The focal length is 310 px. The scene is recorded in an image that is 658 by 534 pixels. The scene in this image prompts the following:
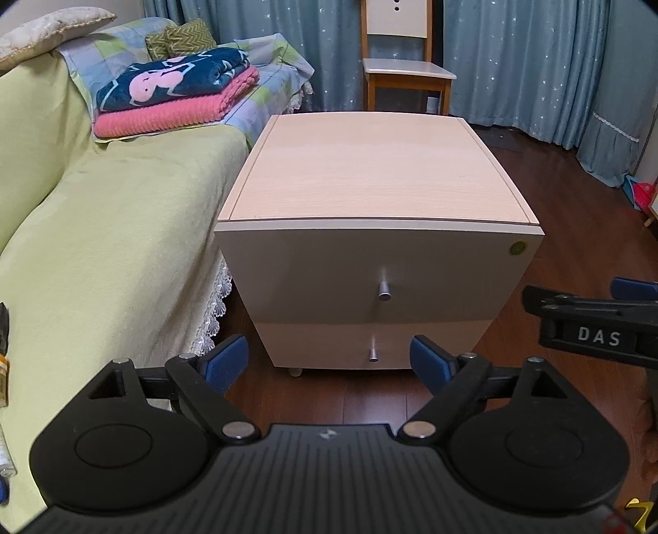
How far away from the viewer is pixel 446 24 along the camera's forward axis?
120.8 centimetres

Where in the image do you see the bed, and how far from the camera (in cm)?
(103,230), 42.5 cm

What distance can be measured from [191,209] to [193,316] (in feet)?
0.671

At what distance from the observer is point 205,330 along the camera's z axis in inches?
22.50

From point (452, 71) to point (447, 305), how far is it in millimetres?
1686

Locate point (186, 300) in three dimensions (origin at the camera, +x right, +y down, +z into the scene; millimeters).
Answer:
(-261, 58, 510)

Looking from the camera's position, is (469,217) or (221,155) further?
(221,155)

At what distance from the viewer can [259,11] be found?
3.712 feet

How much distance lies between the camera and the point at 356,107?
5.211 ft

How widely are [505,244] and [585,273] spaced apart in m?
0.945

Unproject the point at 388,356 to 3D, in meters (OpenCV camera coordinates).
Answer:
(0.103, 0.156, 0.517)

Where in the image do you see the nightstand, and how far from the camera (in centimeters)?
[378, 197], 33.7 centimeters

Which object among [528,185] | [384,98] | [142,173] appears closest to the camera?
[142,173]

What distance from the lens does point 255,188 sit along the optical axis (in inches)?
14.09

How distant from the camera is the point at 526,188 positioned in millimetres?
1229

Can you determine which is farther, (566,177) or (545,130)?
(545,130)

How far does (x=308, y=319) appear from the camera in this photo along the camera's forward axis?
1.414 feet

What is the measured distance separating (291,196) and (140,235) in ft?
0.891

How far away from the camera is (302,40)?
1.298 metres
